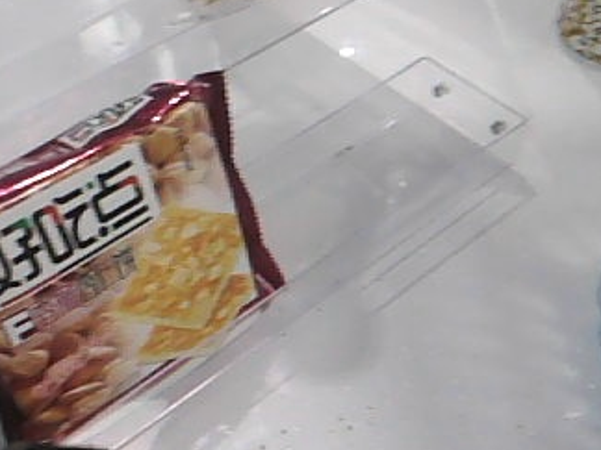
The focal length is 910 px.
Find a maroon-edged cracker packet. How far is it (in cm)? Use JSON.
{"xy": [97, 263], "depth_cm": 36.2}
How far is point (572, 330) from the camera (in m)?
0.451
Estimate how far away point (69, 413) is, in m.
0.386
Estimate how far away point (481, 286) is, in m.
0.470
